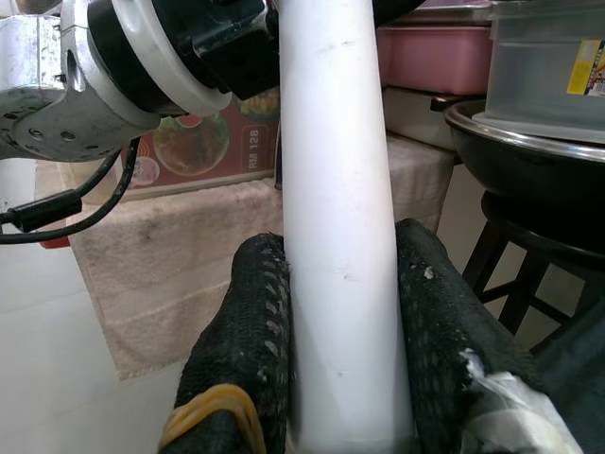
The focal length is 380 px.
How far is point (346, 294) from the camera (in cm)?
7.5
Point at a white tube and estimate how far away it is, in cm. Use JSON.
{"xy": [352, 394], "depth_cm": 6.9}
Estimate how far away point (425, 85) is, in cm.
66.3
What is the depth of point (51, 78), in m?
0.133
